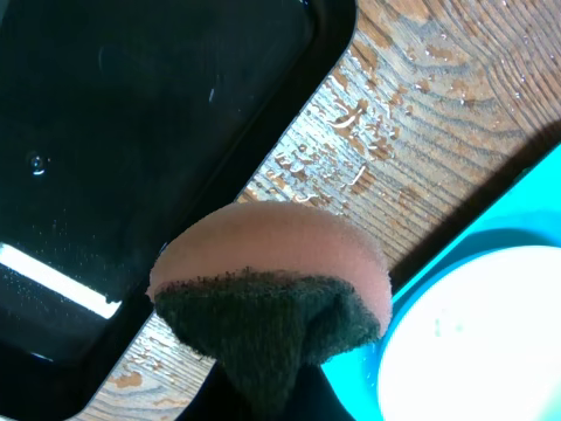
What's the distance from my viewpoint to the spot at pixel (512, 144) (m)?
That's 0.250 m.
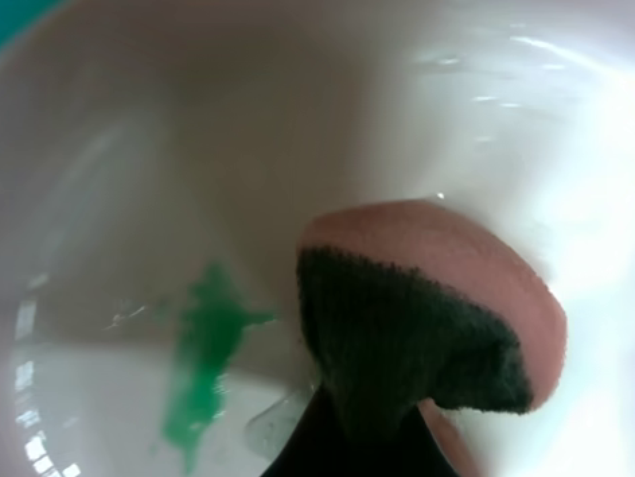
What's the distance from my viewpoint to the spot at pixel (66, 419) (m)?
That's 0.110 m.
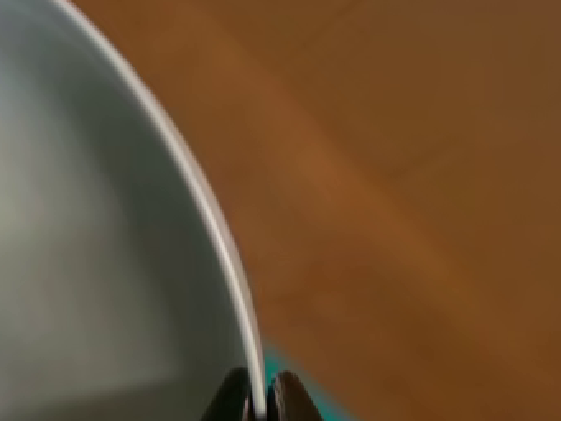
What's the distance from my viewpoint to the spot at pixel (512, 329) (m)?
That's 0.534 m.
